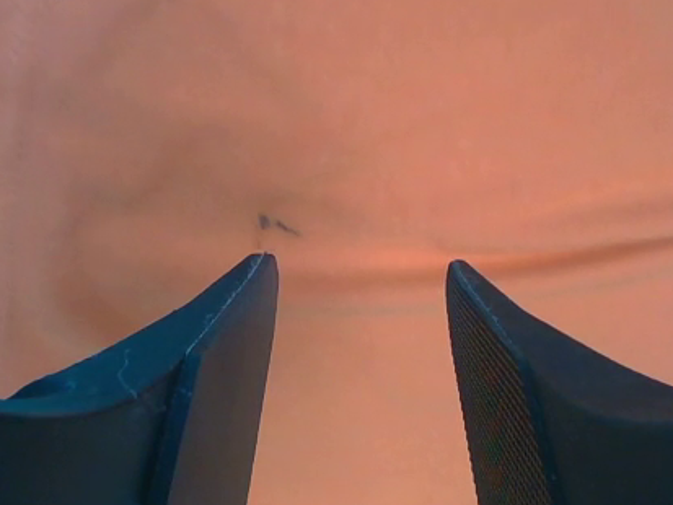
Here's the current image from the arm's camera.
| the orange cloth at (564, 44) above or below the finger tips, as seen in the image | above |
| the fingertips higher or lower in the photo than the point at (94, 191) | lower |
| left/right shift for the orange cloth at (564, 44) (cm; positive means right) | +7 |
